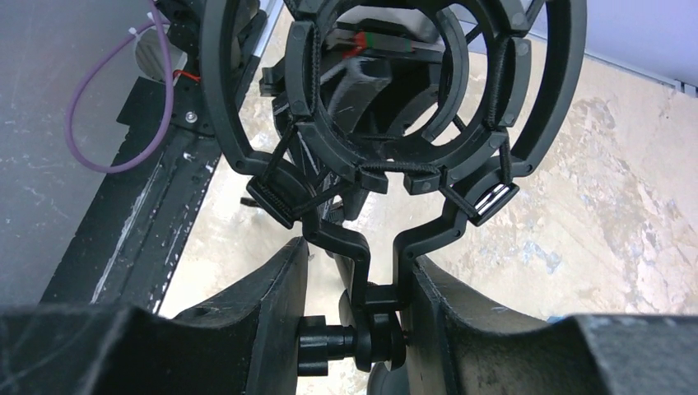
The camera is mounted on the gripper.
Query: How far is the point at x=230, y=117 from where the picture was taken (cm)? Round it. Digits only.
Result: 11
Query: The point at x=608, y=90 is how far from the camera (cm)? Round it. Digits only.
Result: 57
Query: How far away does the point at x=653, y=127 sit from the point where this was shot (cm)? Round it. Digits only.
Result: 57
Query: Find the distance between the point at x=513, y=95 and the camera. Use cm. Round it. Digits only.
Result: 11
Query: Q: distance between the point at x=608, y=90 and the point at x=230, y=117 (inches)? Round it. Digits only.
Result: 26
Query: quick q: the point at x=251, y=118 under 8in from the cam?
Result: nope
